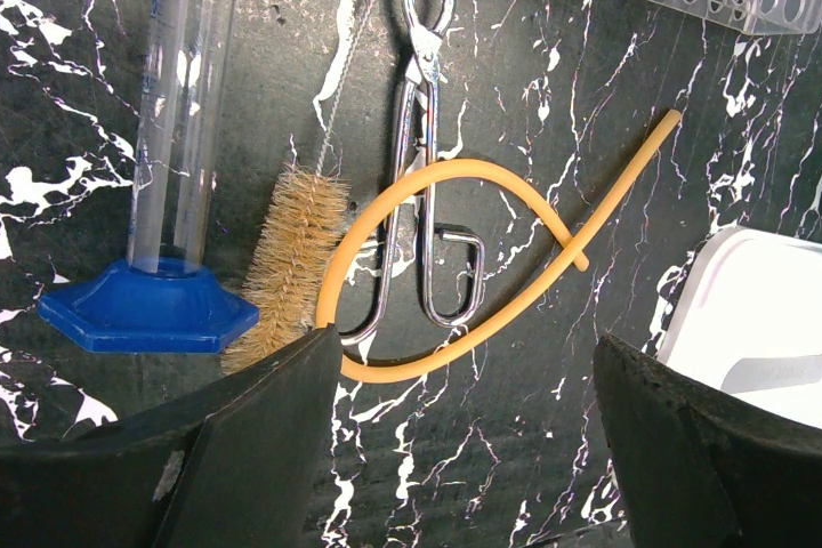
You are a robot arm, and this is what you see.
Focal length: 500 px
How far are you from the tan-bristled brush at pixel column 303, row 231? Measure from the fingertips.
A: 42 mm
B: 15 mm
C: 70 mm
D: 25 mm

C: 70 mm

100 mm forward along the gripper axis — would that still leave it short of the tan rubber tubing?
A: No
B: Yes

A: No

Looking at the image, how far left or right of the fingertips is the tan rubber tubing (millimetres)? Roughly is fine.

Left 7 mm

